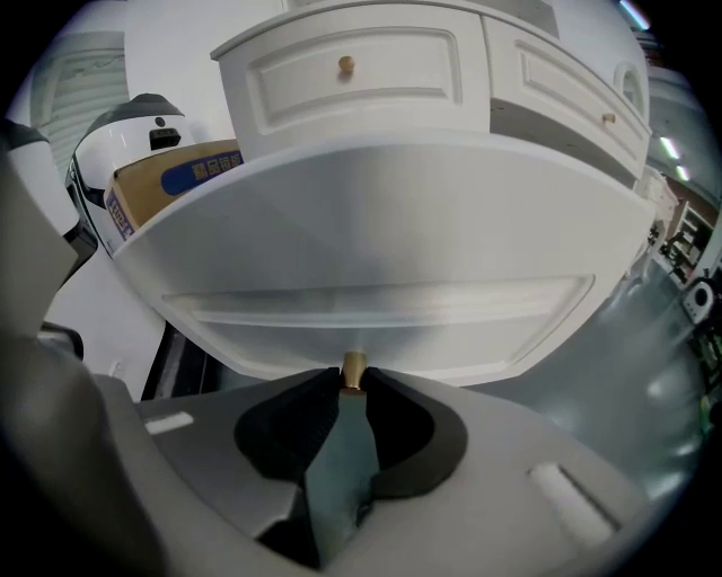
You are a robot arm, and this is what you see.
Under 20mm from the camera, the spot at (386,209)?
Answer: no
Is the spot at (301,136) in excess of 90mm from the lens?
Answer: yes
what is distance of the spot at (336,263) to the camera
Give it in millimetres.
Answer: 74
